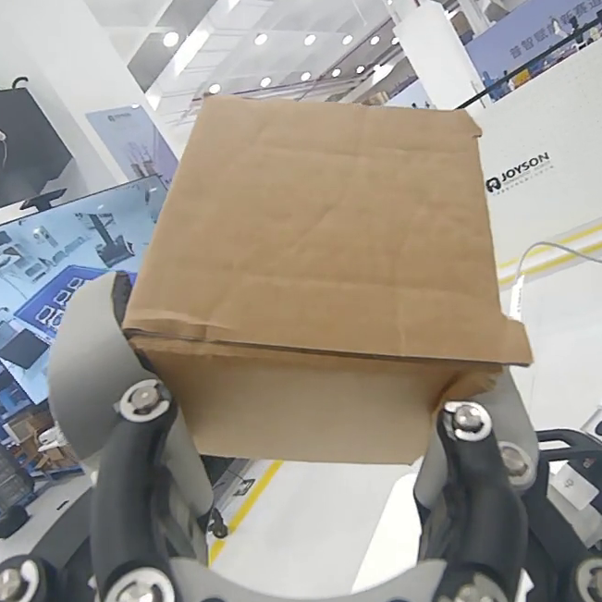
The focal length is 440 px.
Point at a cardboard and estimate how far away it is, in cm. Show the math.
Location: (314, 292)
Edges: (140, 272), (498, 291)
Span in pixels = sqrt((498 - 140)**2 + (291 - 272)**2) = 359 px
Real span ~ 7.8 cm
Distance = focal length * real span / span in pixels = 440 * 7.8 / 359 = 9.6 cm
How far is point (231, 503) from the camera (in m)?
2.442
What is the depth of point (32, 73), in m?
3.099
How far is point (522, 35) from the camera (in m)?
5.738
